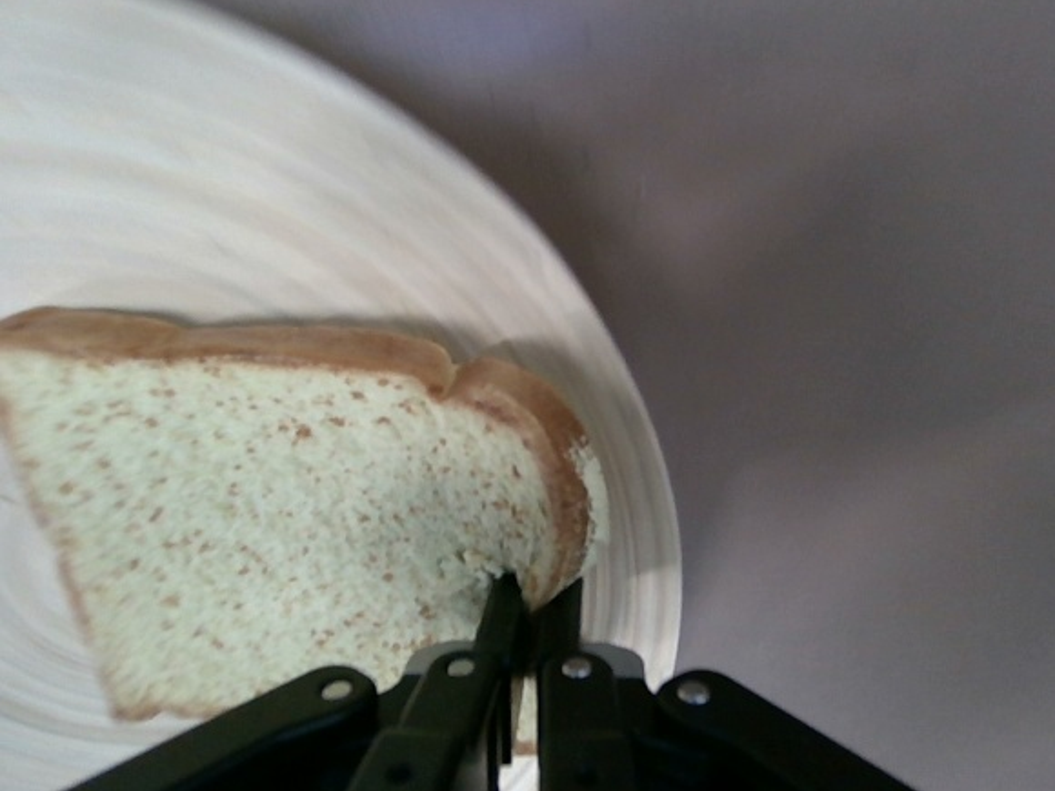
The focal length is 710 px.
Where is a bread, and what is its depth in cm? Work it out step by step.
Pixel: (268, 502)
Edges: (37, 512), (604, 512)
Span in pixels = 604 - 37 = 567 px
Real span: about 12.3 cm
Depth = focal length * real span / span in pixels = 710 * 12.3 / 567 = 15.4 cm
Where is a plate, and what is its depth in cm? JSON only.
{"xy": [195, 173], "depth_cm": 14.2}
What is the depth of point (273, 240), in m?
0.148
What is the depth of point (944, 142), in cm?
18.7
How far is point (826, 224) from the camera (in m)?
0.191
